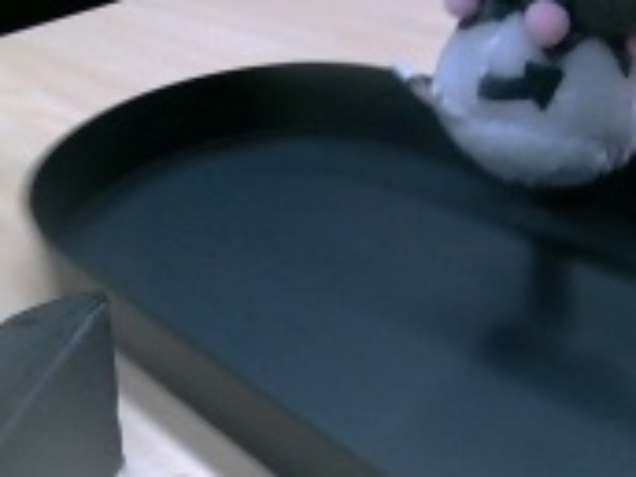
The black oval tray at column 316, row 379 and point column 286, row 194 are 10.6 centimeters apart.
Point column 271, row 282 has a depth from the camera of 25.5 centimeters.
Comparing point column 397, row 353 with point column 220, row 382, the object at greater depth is point column 397, row 353.
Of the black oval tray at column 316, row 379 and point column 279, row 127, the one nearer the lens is the black oval tray at column 316, row 379.
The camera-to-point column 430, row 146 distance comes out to 31.5 centimeters.
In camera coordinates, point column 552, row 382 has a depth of 20.1 centimeters.
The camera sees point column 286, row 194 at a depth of 30.4 centimeters.
